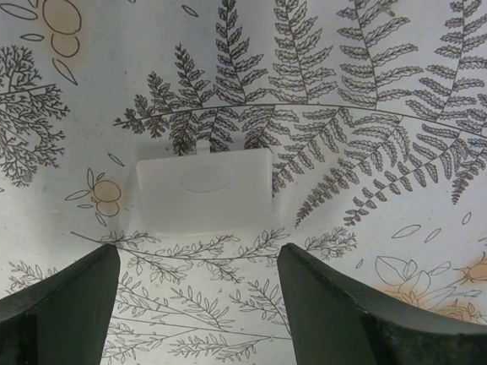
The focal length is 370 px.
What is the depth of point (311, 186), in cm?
14.3
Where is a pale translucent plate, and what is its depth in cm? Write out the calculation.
Position in the image: (204, 190)
Endpoints: (140, 191), (271, 183)
Span in the image = √((271 − 140)² + (191 − 183)²) = 131 px
Physical span ≈ 5.0 cm
Distance = focal length × physical span ÷ span in the image = 370 × 5.0 ÷ 131 = 14.1 cm
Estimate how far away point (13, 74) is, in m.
0.113
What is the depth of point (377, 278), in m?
0.175
